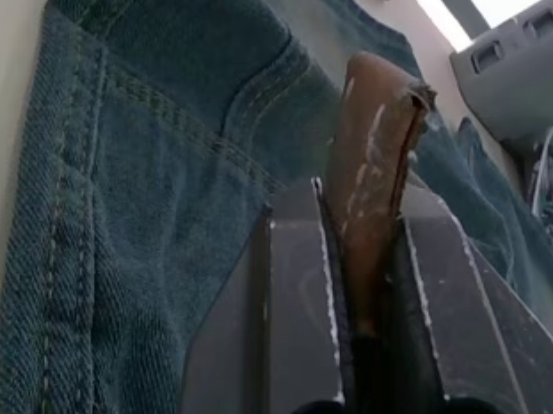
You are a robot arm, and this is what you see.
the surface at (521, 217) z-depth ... 0.494m
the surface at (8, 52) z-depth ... 0.172m
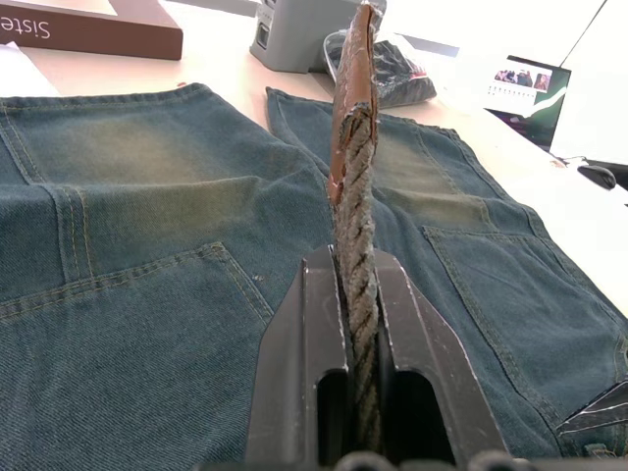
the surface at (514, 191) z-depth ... 0.476m
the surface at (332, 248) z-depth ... 0.083m
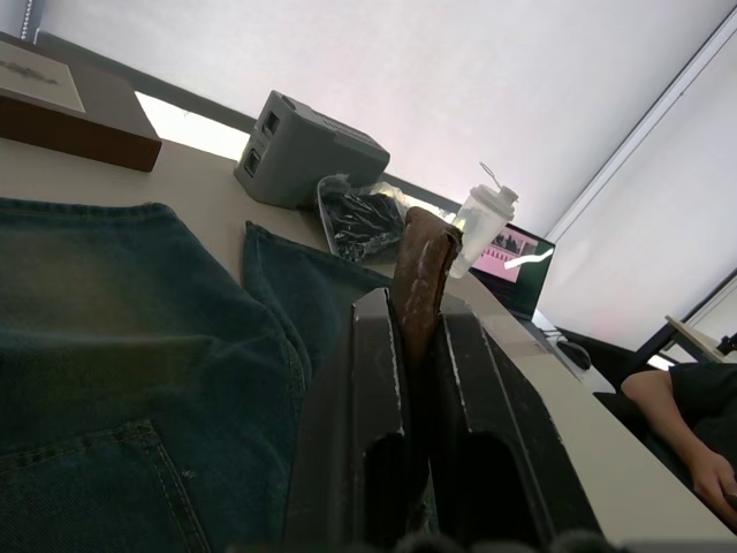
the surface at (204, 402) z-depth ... 0.256m
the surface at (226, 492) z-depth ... 0.227m
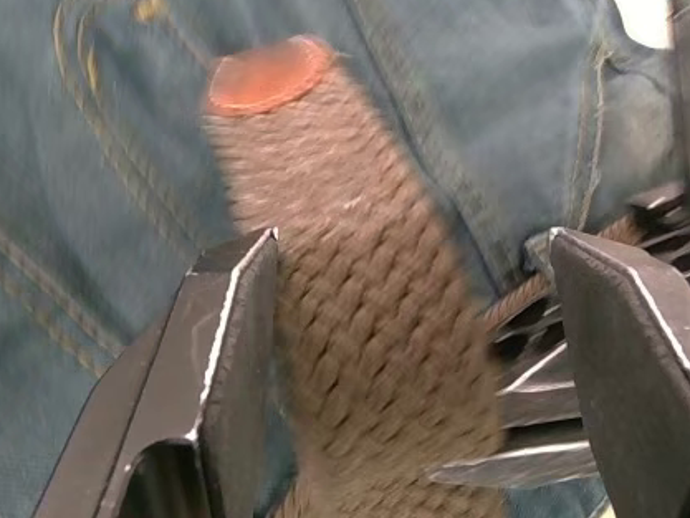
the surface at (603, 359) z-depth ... 0.082m
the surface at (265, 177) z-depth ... 0.126m
